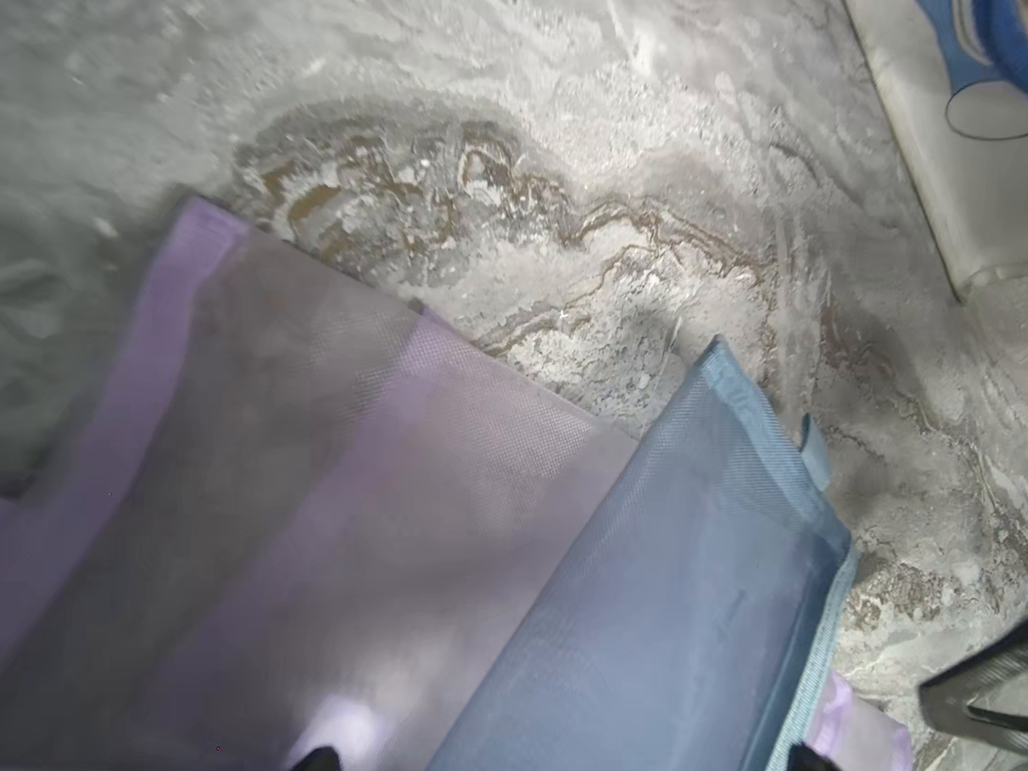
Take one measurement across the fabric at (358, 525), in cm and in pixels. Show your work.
Actual size: about 26.6 cm
Edge pixels: (42, 479), (842, 597)
Apparent size = sqrt((842 - 42)^2 + (597 - 479)^2) = 809 px
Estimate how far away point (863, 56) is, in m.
0.209
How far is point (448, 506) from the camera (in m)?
0.132
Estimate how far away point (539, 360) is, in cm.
14.3
